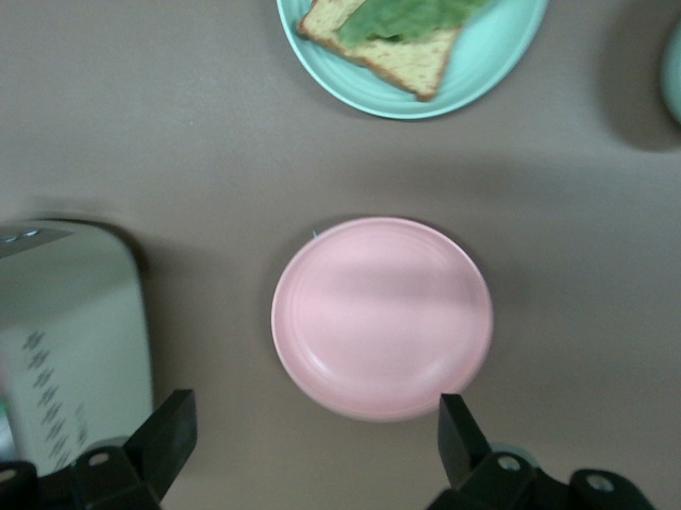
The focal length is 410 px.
I'd like the distance from the camera to the spot at (584, 72). Tell me briefly.
Estimated at 33.1 centimetres.
distance from camera to the spot at (215, 51)? Tell me briefly.
The depth is 33.6 centimetres.
So which is further, the spot at (524, 284) or the spot at (341, 452)? Tell me briefly.
the spot at (341, 452)
How far does the camera sit from the spot at (34, 166)? Tell me briefly.
The spot at (34, 166) sits about 36.7 centimetres away.
